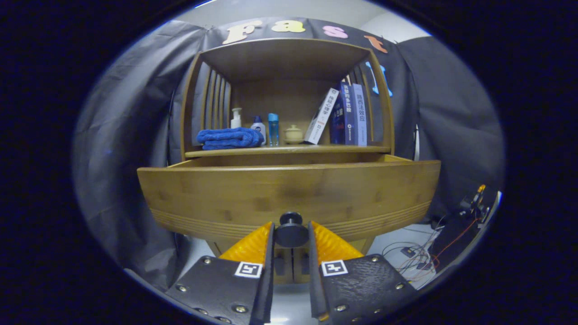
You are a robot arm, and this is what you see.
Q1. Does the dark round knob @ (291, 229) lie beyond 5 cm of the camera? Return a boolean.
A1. True

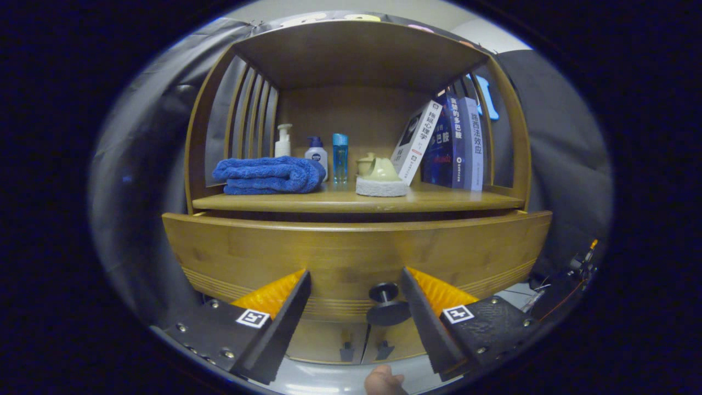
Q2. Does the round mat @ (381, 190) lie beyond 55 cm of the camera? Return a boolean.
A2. False

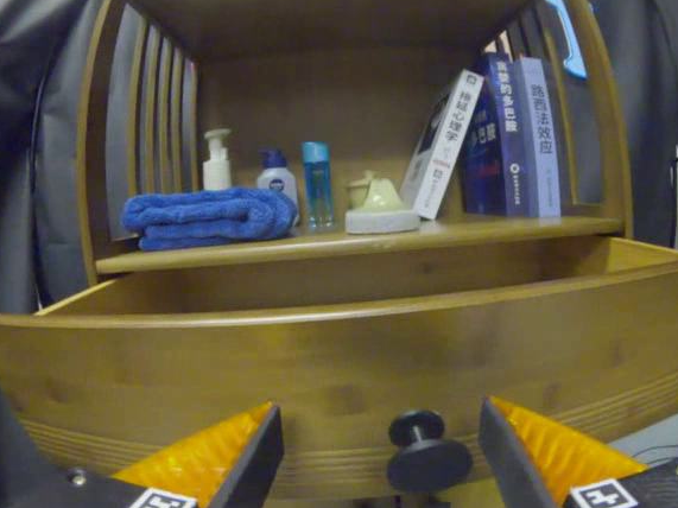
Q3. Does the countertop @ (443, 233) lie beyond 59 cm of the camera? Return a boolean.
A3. False

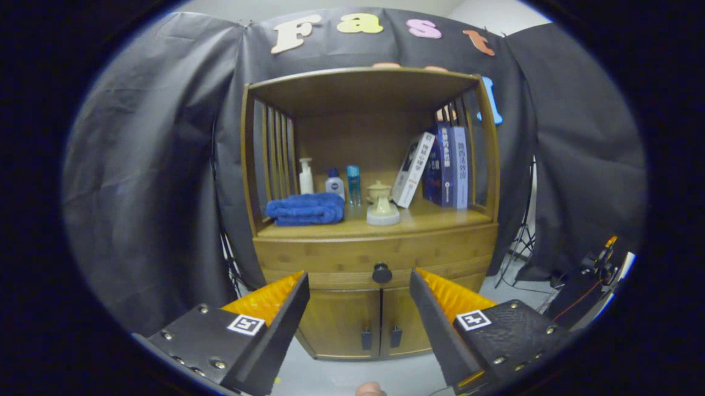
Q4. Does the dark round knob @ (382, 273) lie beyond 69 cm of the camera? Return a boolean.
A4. False

